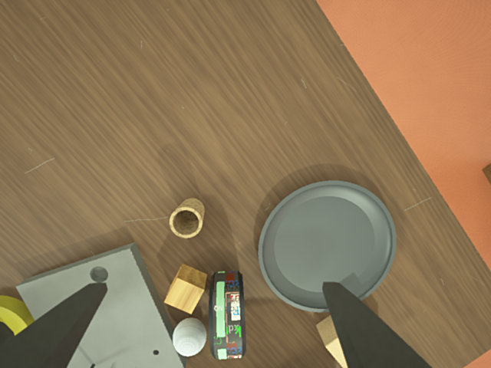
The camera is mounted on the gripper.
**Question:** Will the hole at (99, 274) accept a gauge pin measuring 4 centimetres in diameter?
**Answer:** No.

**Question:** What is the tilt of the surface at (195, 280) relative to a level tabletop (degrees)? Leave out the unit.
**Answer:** 90

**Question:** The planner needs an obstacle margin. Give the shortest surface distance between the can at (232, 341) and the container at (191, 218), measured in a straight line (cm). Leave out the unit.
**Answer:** 5

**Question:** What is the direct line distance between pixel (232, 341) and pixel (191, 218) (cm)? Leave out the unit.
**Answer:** 13

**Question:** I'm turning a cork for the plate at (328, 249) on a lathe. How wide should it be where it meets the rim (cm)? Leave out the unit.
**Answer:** 16

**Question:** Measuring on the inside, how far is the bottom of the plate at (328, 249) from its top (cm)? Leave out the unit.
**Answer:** 1

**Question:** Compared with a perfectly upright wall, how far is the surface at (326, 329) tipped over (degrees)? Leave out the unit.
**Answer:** 0

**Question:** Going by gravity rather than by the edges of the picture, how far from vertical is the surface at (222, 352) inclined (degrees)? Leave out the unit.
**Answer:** 71

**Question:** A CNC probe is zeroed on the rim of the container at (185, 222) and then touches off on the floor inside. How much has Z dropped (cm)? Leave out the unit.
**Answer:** 4

